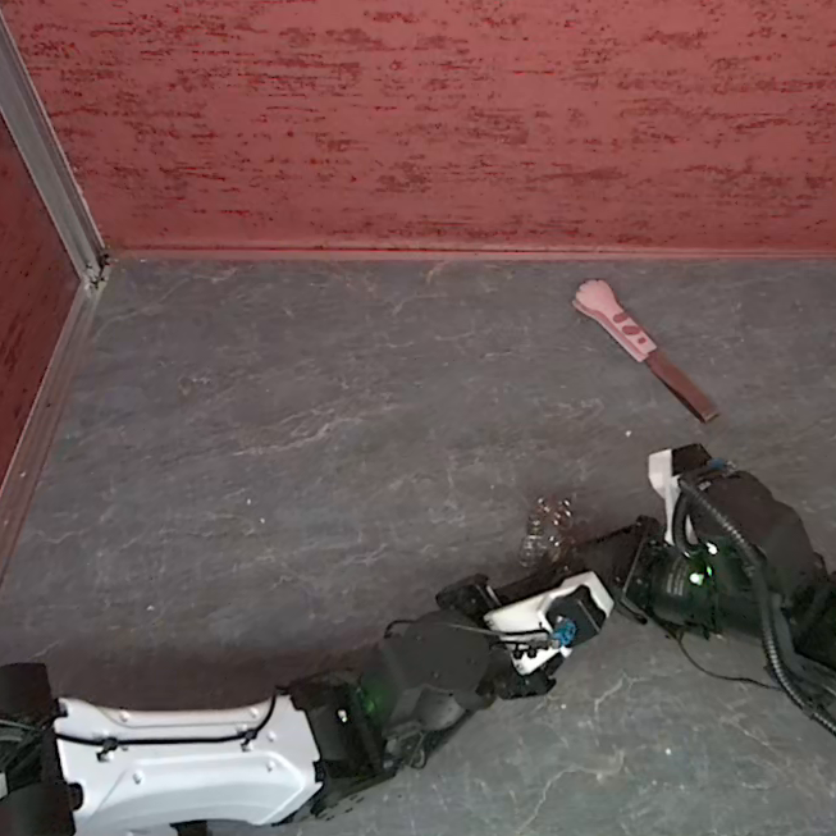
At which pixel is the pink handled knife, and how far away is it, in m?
(594, 298), 1.151 m
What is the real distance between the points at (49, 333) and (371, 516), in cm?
53.1
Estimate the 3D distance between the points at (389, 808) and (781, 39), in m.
0.870
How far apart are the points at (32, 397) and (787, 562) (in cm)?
93.5
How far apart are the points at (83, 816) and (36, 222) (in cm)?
88.4
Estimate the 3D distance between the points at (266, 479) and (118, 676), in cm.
24.4
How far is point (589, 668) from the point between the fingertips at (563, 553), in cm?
17.0
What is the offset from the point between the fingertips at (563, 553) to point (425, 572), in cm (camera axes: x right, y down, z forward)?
-12.9, 5.7, 16.5
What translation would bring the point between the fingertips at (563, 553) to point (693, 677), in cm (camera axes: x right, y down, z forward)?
13.2, 14.2, 10.3
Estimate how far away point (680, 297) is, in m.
1.210
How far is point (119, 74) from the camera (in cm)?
106.3
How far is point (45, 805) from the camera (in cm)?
43.3
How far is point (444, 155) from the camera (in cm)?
114.7
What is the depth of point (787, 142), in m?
1.124
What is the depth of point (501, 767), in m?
0.830
